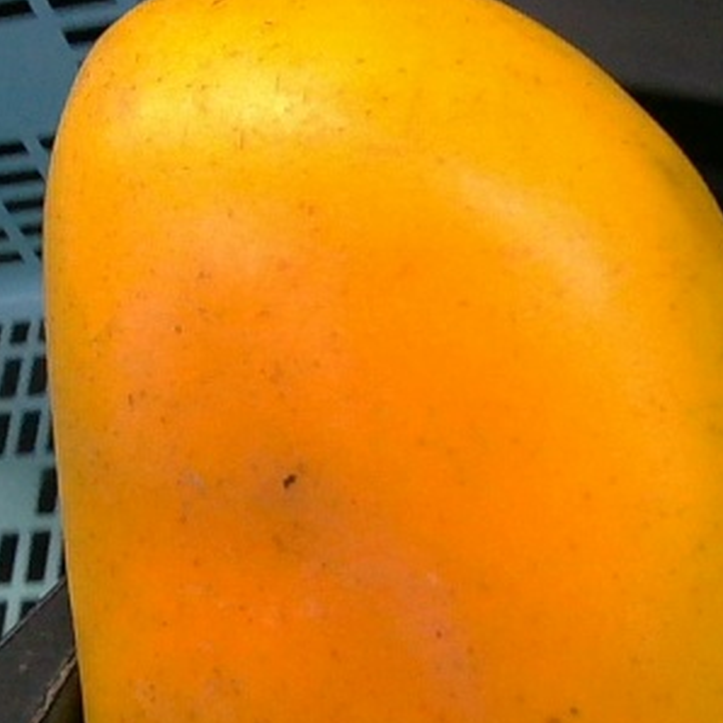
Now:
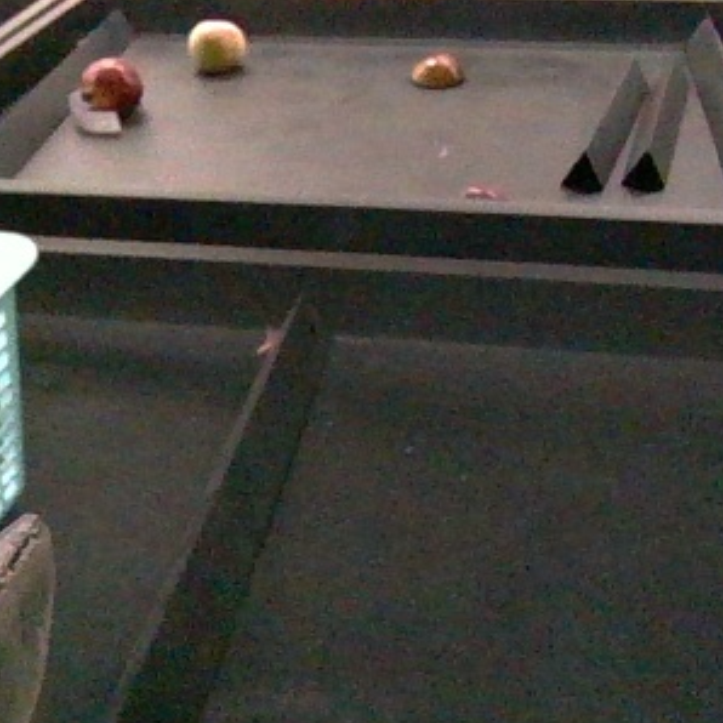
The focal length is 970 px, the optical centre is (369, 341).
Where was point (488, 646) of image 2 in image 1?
hidden
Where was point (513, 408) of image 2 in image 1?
out of view
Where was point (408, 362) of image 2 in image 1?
hidden
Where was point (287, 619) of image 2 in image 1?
hidden
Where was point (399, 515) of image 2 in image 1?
hidden
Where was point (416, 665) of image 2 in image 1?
hidden
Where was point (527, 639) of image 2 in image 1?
hidden
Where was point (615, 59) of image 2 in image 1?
out of view
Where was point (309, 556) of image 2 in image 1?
hidden
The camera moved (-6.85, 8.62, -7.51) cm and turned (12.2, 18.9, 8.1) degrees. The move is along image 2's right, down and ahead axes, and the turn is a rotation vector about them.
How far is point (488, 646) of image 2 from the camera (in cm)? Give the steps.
Same point in image 1: hidden, so can't triangulate
Estimated depth ≈ 57.1 cm
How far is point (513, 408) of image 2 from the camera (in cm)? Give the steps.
Same point in image 1: out of view, so can't triangulate
Estimated depth ≈ 75.8 cm
